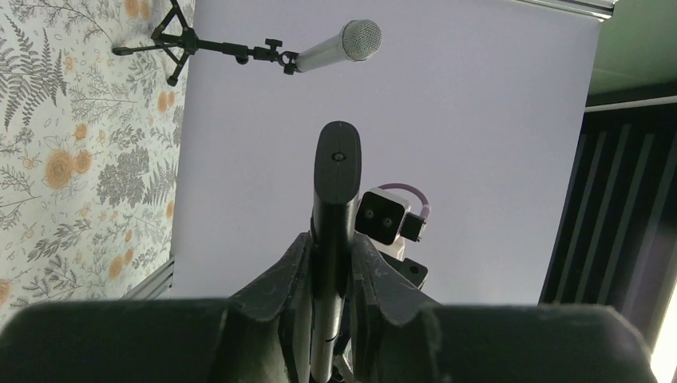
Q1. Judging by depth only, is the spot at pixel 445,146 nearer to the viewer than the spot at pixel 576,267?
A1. yes

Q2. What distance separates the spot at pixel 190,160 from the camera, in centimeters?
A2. 78.8 centimetres

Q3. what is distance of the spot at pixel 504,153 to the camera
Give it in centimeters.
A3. 83.4 centimetres

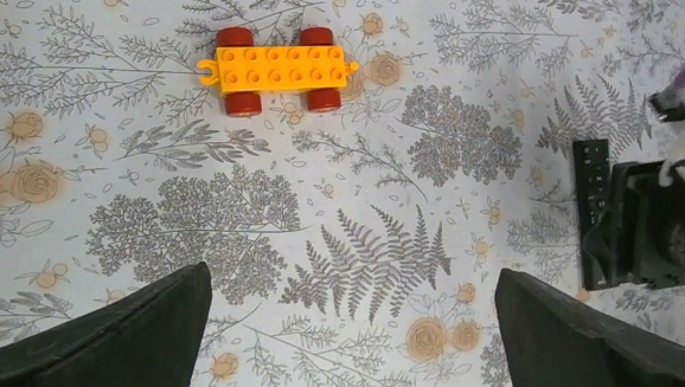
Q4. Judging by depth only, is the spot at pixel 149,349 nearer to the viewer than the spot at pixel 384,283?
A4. yes

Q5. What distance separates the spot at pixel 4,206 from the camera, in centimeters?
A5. 34.7 centimetres

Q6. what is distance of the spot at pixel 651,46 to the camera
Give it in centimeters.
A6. 54.5 centimetres

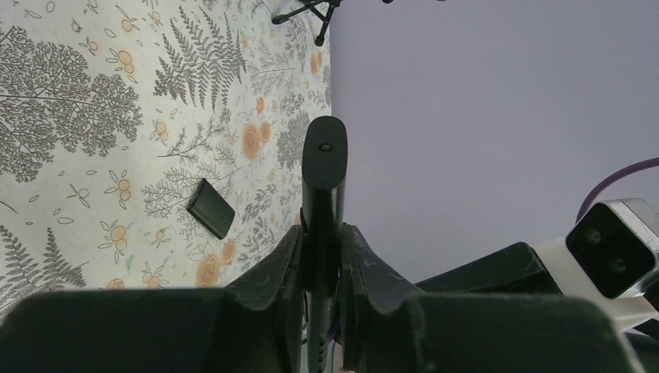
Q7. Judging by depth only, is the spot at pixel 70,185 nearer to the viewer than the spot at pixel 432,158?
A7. yes

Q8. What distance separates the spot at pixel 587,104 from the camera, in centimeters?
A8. 64.1 centimetres

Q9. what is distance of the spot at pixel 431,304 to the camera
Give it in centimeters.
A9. 3.3 centimetres

